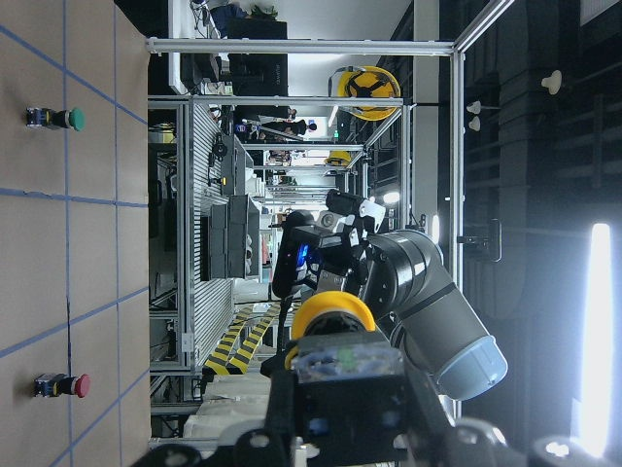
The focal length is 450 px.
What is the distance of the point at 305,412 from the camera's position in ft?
0.45

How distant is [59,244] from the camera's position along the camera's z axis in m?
0.82

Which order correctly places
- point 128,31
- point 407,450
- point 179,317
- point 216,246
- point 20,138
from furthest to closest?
point 216,246 → point 179,317 → point 128,31 → point 20,138 → point 407,450

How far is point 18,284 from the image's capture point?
27.69 inches

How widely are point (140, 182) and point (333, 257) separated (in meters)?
1.04

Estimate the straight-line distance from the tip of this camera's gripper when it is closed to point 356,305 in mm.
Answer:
46

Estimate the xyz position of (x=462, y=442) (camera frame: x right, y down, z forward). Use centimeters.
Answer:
(3.5, 4.8, 10.6)

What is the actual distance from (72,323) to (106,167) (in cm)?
35.8

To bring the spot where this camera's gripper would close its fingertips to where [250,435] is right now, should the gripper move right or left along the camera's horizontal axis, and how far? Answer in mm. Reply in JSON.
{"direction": "left", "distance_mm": 28}

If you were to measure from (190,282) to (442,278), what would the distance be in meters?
1.54

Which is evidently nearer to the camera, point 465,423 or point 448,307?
point 465,423

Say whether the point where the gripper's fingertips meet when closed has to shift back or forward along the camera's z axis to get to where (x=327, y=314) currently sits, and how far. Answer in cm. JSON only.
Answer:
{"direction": "forward", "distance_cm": 2.9}

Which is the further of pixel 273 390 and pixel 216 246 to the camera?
pixel 216 246

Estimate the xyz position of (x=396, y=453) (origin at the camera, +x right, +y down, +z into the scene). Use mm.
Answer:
(20, 52, 107)

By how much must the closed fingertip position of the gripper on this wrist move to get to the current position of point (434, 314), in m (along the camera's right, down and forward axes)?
(0.116, 0.027, 0.318)

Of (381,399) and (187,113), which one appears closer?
(381,399)

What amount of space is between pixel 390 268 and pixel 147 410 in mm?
1152

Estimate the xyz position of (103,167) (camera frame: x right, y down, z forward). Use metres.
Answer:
(-0.468, -0.150, 1.004)

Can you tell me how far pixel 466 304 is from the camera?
50.1 centimetres

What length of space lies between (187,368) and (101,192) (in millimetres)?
1102

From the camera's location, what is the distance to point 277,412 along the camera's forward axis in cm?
12.2

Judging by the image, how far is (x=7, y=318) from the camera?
0.67m

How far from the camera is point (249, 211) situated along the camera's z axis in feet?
7.40

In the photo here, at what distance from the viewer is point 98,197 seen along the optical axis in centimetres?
98.2

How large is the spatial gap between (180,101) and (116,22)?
2.699ft

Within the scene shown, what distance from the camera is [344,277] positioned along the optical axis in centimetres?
32.5

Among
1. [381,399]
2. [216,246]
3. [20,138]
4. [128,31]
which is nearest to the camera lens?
[381,399]
